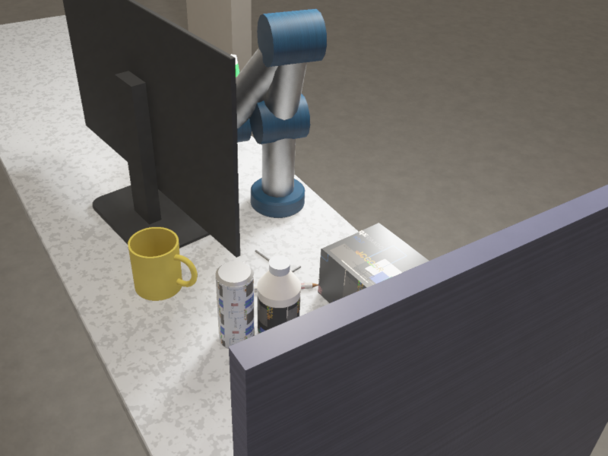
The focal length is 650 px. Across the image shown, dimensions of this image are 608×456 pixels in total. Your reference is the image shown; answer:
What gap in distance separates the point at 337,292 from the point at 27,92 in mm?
1030

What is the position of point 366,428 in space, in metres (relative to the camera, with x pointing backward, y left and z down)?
(-0.475, -0.046, 0.146)

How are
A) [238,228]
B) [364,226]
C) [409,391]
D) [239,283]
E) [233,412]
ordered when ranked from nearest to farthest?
1. [233,412]
2. [409,391]
3. [239,283]
4. [238,228]
5. [364,226]

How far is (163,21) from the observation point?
91.4cm

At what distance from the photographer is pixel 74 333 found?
2.10 m

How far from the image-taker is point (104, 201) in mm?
1233

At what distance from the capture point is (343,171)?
2.94 m

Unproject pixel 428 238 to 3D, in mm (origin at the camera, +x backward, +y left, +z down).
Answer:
(-2571, -491, 41)

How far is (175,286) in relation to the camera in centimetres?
104.3

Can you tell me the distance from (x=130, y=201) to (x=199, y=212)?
0.24 meters

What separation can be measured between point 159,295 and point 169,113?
0.28 meters

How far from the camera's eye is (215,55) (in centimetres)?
84.2

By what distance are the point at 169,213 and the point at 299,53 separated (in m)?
0.40

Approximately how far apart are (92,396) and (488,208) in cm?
173.1

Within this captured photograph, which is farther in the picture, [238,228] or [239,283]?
[238,228]

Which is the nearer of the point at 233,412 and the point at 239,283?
the point at 233,412

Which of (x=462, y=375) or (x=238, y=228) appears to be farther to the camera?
(x=238, y=228)

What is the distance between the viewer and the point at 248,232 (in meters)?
1.19

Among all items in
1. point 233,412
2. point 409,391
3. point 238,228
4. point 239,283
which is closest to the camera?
point 233,412

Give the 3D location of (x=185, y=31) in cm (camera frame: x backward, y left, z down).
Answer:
(-88.3, 16.1, -26.6)

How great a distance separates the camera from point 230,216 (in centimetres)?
97.7

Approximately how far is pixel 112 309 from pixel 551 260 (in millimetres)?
725

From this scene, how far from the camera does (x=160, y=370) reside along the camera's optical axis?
3.043 feet
